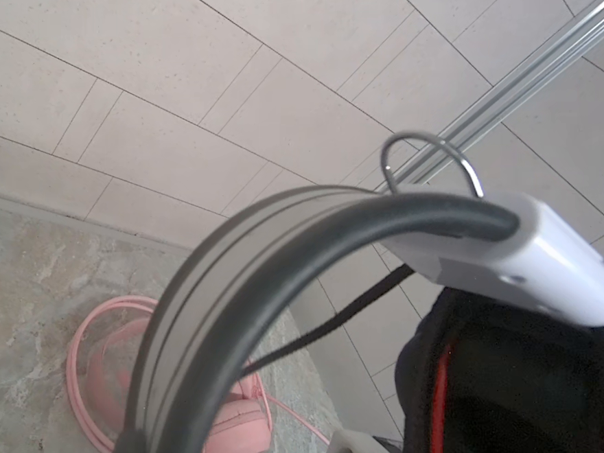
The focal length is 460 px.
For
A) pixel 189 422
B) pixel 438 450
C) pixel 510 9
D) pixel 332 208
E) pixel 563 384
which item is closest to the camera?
pixel 189 422

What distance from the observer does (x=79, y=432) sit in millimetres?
433

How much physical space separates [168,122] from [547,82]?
561 mm

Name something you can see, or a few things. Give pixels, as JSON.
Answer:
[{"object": "pink headphones", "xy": [103, 392]}]

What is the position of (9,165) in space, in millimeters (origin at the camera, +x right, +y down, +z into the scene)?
(-371, -71, 508)

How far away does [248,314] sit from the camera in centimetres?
8.0

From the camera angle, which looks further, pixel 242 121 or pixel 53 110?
pixel 242 121

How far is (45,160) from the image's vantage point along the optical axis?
0.53m

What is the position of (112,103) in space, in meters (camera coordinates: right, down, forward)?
(-0.231, -0.141, 0.522)

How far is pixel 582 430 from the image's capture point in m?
0.14

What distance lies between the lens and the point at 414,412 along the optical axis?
171 millimetres

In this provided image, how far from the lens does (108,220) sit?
0.66m

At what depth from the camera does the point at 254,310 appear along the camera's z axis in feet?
0.26

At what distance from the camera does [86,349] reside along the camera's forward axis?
49.2 cm

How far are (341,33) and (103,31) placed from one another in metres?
0.30

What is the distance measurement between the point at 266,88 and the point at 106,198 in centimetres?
27.4

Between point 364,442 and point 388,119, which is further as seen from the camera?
point 388,119

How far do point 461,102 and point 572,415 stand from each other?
2.414 feet
